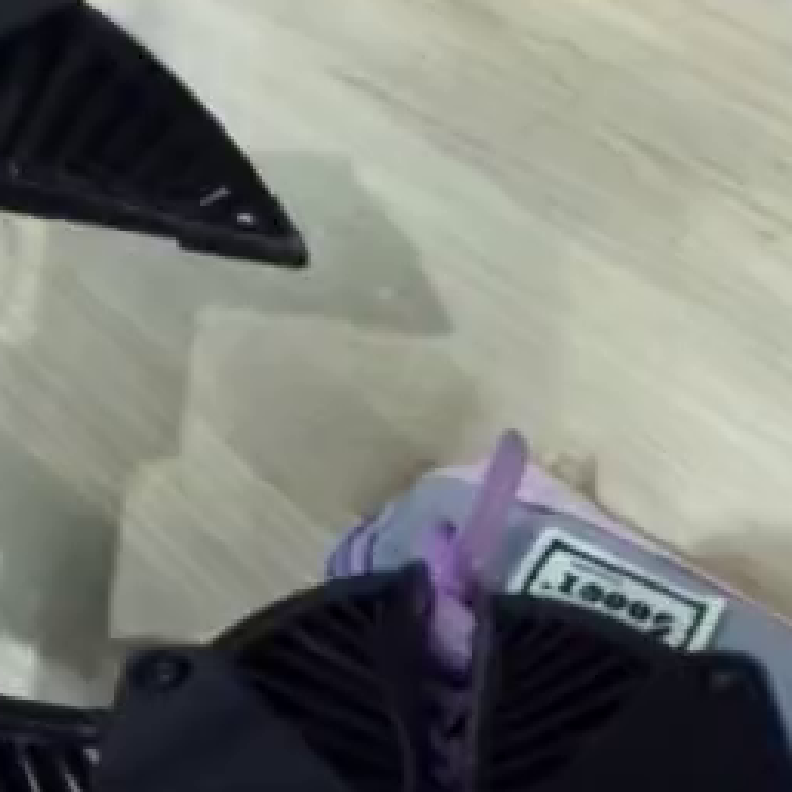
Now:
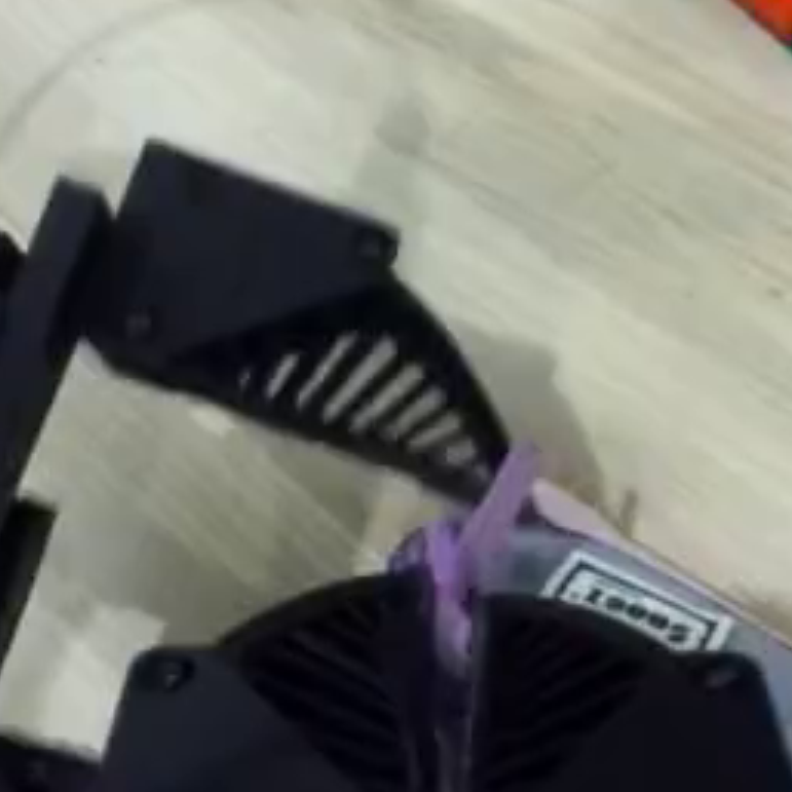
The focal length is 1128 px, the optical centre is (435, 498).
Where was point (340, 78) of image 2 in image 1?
[282, 6]
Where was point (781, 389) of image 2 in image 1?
[776, 345]
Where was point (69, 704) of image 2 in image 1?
out of view
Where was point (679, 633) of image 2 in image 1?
[664, 623]
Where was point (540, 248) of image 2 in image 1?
[507, 191]
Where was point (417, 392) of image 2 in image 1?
moved
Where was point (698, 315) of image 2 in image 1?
[683, 264]
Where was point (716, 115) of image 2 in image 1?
[700, 36]
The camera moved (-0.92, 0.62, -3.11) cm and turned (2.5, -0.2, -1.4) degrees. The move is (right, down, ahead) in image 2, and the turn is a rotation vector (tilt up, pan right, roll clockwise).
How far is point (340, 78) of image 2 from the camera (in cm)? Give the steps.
Same point in image 1: (282, 6)
Lens distortion: small
With the camera's turn undone = (282, 6) rotated by (-2.5, 0.2, 1.4) degrees = (300, 60)
Parallax in x = 300 - 340 = -40 px
Pixels from centre = 300 - 435 = -135 px
Depth = (focal length * move right - pixels from centre * move ahead) / parallax = (1128 * (-0.92) - (-135) * (-3.11)) / (-40) = (-1037.76 - 419.85) / (-40) = -1457.61 / (-40) = 36.4 cm
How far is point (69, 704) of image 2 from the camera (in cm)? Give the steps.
Same point in image 1: out of view, so can't triangulate
Depth ≈ 35.5 cm
